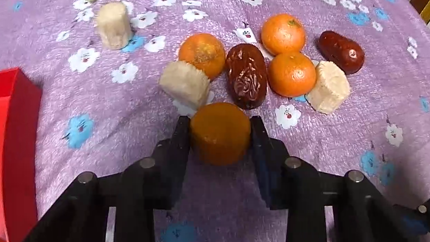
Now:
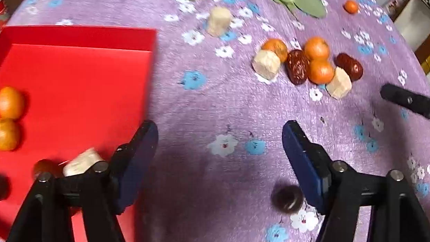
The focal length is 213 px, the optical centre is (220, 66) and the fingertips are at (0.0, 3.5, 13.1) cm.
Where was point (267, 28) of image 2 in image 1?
[194, 16]
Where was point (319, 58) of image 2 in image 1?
[287, 50]
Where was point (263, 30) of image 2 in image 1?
[185, 21]
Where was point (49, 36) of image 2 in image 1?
out of view
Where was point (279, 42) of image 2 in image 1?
[205, 39]
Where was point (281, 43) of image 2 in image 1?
[209, 41]
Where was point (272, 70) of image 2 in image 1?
[189, 96]
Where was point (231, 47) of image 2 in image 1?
[133, 64]
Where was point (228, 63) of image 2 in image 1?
[129, 92]
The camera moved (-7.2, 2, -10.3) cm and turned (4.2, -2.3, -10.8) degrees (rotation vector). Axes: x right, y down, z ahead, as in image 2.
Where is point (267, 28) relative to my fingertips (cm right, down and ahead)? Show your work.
Same point in image 1: (194, 16)
Lens distortion: small
Corrected for the turn = (194, 16) rotated by (-4.2, 2.3, 10.8) degrees = (211, 29)
Shift in x = 211 - 267 = -56 px
Pixels from centre = 211 - 220 = -9 px
Depth = (focal length × move right - pixels from centre × move ahead) / shift = (213 × (-7.2) - (-9) × (-10.3)) / (-56) = (-1533.6 - 92.7) / (-56) = -1626.3 / (-56) = 29.0 cm
Right of the camera ≈ 6.7 cm
Down from the camera ≈ -5.4 cm
From the fingertips = (right, down, depth) - fingertips = (6.7, -5.4, 29.0) - (0.0, 3.5, 13.1) = (6.7, -8.9, 15.9) cm
Would closing now pinch that exact spot? no
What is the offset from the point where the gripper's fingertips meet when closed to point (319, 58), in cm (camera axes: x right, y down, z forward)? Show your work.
Same point in image 1: (287, 50)
Lens distortion: too large to triangulate
Estimated depth ≈ 25.4 cm
Right of the camera ≈ 12.9 cm
Down from the camera ≈ -1.1 cm
From the fingertips = (right, down, depth) - fingertips = (12.9, -1.1, 25.4) - (0.0, 3.5, 13.1) = (12.9, -4.6, 12.3) cm
Would closing now pinch that exact spot? no
